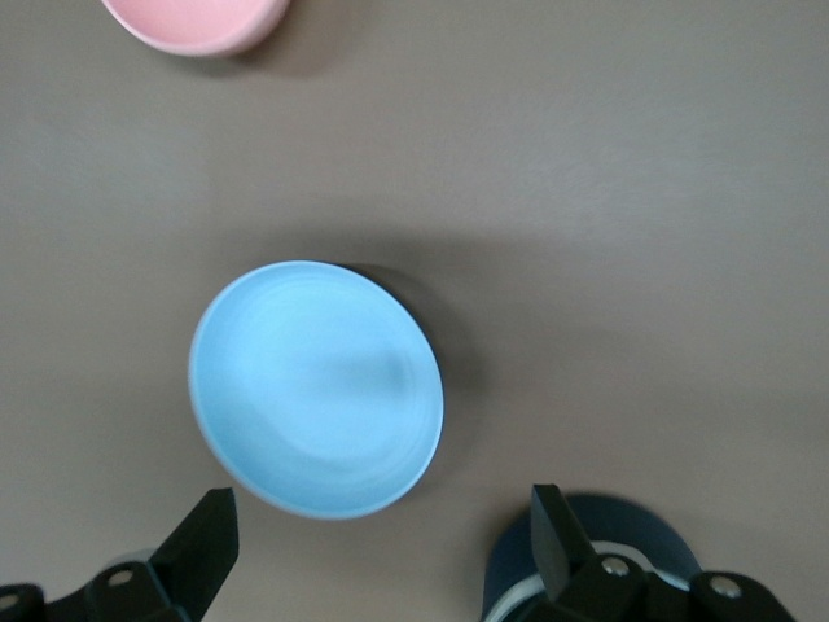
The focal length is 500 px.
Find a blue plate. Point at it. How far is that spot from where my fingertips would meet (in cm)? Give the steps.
Where the fingertips would meet: pixel (384, 495), depth ≈ 16.4 cm
Blue plate: pixel (317, 394), depth ≈ 38.9 cm
Ahead = object depth − fingertip depth = 38.9 − 16.4 = 22.5 cm
Right of the fingertips ≈ -6.7 cm
Down from the fingertips ≈ 0.4 cm
Straight-line distance = √(ahead² + right² + down²) = √(22.5² + (-6.7)² + 0.4²) = 23.5 cm
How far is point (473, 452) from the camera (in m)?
0.375
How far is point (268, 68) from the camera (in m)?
0.350
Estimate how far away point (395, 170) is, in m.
0.347
